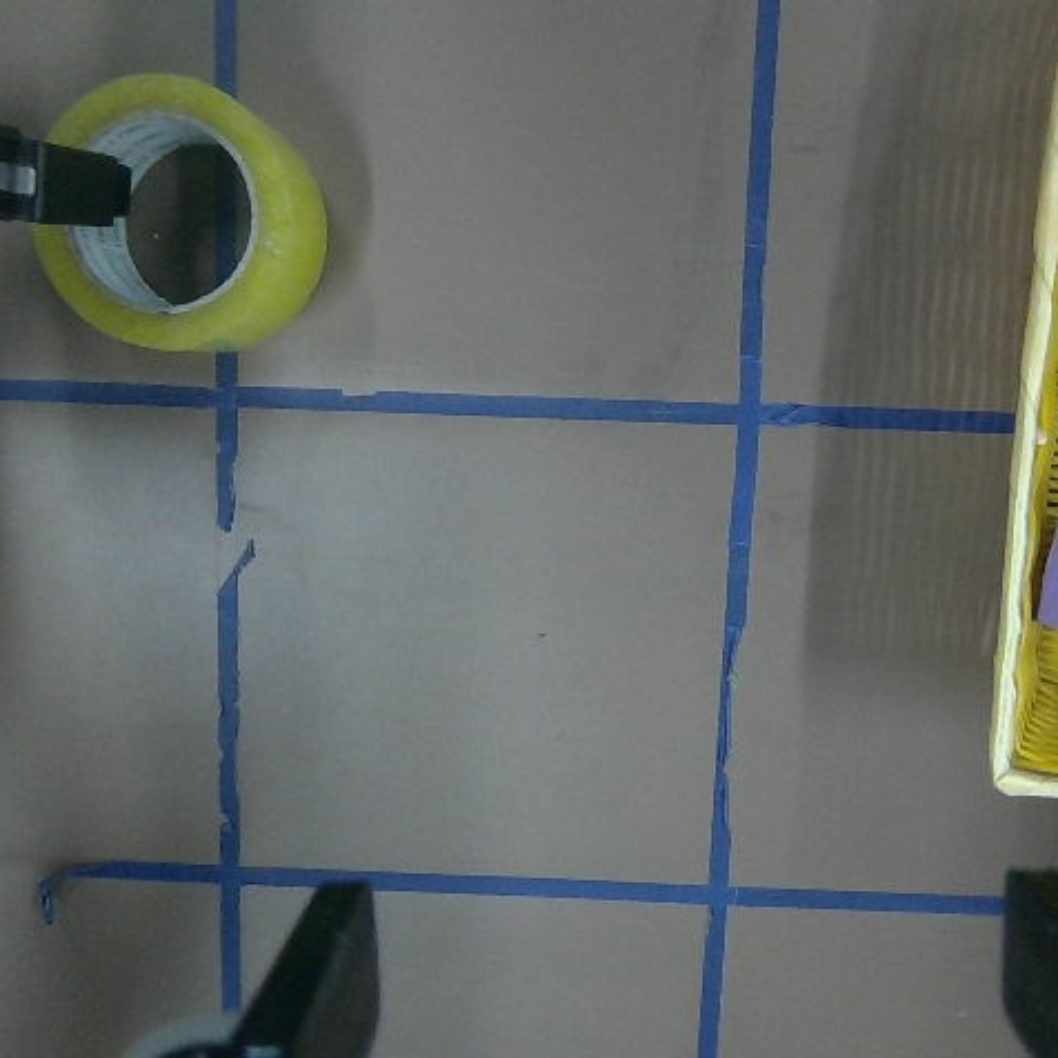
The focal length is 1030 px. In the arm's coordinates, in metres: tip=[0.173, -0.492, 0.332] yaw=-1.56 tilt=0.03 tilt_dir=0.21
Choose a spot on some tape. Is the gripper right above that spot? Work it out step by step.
Tape: at (150, 114)
Going straight down, the gripper lands at: (643, 599)
Error right in the image ≈ -0.198 m
Error up in the image ≈ 0.213 m
Image right, in the arm's axes = (cos(yaw), sin(yaw)) = (cos(-1.56), sin(-1.56)) = (0.011, -1.000)
Image up, in the arm's axes = (-sin(yaw), cos(yaw)) = (1.000, 0.011)
Move = error right * image right + error up * image up = -0.198 * (0.011, -1.000) + 0.213 * (1.000, 0.011) = (0.211, 0.200) m
New position = tip + move = (0.173, -0.492) + (0.211, 0.200) = (0.384, -0.292) m
Distance to move = sqrt(0.211^2 + 0.200^2) = 0.291 m
Lined up (within 0.02 m)? 0.291 >= 0.02, so no
